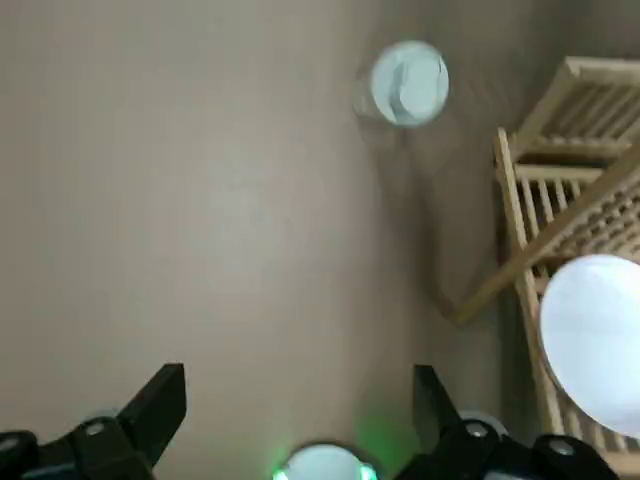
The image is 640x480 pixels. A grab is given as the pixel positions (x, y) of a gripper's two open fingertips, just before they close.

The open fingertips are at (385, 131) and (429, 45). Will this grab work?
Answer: Yes

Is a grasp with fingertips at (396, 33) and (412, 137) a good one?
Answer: Yes

